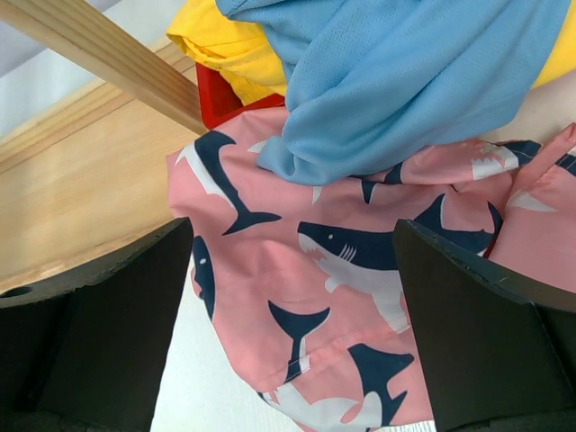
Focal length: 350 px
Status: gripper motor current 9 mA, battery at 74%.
> How much depth separates pixel (55,359) from pixel (291,49)? Round it. Tell me briefly.
15 centimeters farther.
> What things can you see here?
There is pink shark-print fabric, blue fabric, yellow fabric, something red, pale wood and two dark gripper fingers.
> Report the depth value at pixel (335,406). Round it. Tell me briefly.
I'd say 21 centimeters.
> Would you say pixel (173,183) is behind pixel (336,115), depth-wise, from the camera's view? True or false?
True
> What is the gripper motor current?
It is 9 mA.
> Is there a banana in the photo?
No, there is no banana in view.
> Give me the depth of the point near (297,270). Round it. Tell me briefly.
Around 23 centimeters.
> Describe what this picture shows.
Two dark gripper fingers reach toward a pink cloth printed with sharks, with blue and yellow cloth above it and pale wood to the left.
